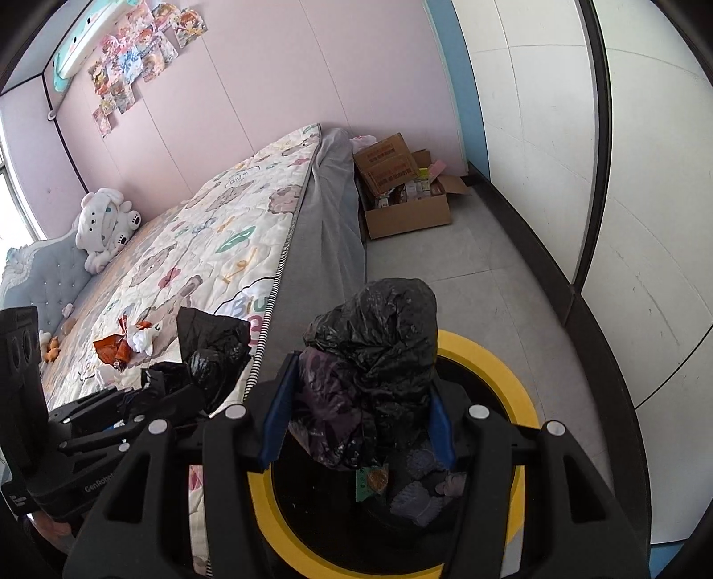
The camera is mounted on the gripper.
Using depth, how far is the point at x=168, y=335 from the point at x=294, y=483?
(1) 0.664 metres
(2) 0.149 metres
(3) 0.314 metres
3
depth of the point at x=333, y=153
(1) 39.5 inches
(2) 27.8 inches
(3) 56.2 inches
1
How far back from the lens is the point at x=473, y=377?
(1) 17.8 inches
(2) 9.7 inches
2
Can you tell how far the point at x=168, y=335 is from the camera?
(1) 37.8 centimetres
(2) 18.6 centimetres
1
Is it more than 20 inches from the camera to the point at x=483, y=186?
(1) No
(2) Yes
2
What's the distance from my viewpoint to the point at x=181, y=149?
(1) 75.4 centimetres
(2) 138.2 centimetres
2
